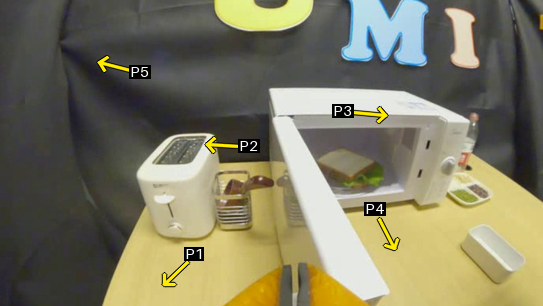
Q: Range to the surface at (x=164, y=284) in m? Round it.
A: ~0.38m
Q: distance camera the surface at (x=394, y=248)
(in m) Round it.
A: ~0.45m
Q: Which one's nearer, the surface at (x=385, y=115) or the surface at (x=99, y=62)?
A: the surface at (x=385, y=115)
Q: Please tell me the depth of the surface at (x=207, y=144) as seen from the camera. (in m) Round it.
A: ~0.58m
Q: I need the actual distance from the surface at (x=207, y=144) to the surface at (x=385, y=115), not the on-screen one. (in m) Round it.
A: ~0.40m
